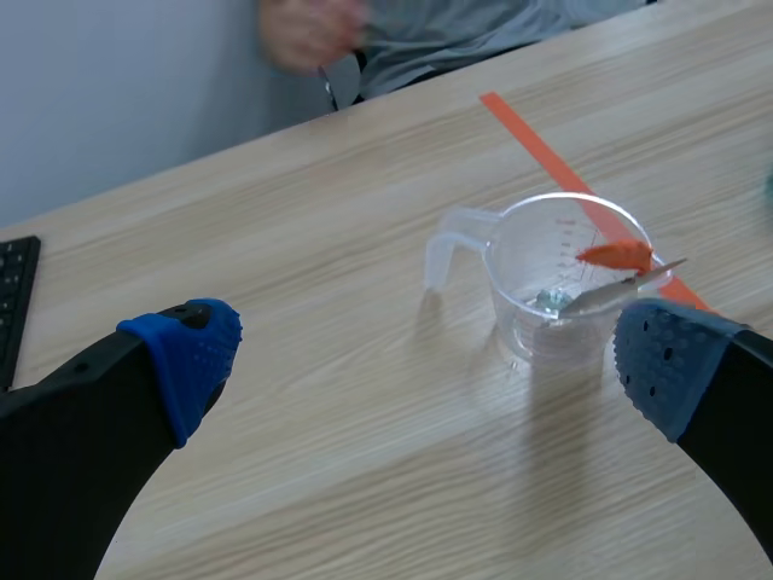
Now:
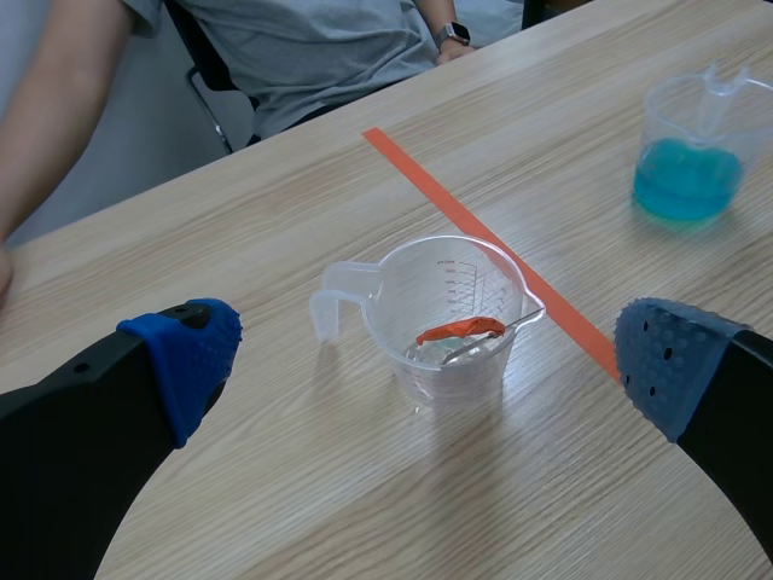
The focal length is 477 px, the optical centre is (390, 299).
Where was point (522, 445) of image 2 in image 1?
[619, 413]
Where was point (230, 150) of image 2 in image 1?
[335, 108]
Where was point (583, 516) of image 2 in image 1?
[678, 490]
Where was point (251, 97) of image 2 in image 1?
[361, 55]
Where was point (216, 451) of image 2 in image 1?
[320, 375]
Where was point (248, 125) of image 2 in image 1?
[355, 84]
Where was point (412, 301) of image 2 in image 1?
[524, 258]
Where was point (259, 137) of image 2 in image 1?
[364, 97]
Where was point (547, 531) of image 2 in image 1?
[638, 497]
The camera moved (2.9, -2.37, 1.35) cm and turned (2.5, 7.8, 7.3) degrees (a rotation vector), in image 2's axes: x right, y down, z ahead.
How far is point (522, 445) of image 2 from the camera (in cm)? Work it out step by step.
Match in image 1: (619, 413)
Lens distortion: small
With the camera's turn undone = (619, 413) rotated by (-2.5, -7.8, -7.3) degrees = (559, 403)
Shift in y = 403 - 445 = -42 px
Pixels from centre = 403 - 299 = 104 px
Depth = (focal length * move down - pixels from centre * move ahead) / shift = (477 * (-2.37) - 104 * 1.35) / (-42) = (-1130.49 - 140.4) / (-42) = -1270.89 / (-42) = 30.3 cm
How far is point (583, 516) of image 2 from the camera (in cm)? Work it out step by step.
Match in image 1: (678, 490)
Lens distortion: small
With the camera's turn undone = (678, 490) rotated by (-2.5, -7.8, -7.3) degrees = (621, 467)
Shift in y = 467 - 516 = -49 px
Pixels from centre = 467 - 299 = 168 px
Depth = (focal length * move down - pixels from centre * move ahead) / shift = (477 * (-2.37) - 168 * 1.35) / (-49) = (-1130.49 - 226.8) / (-49) = -1357.29 / (-49) = 27.7 cm
